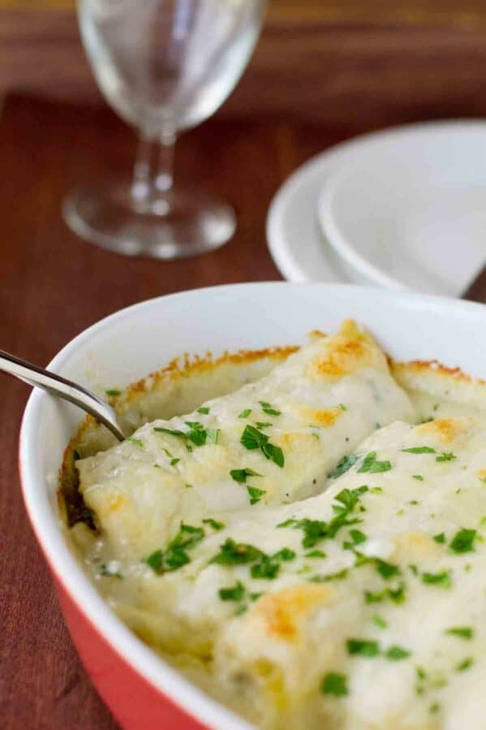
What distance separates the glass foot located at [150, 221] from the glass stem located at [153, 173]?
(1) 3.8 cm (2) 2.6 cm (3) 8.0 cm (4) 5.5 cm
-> (1) 3.8 cm
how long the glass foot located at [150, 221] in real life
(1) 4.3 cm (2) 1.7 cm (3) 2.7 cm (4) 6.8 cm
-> (4) 6.8 cm
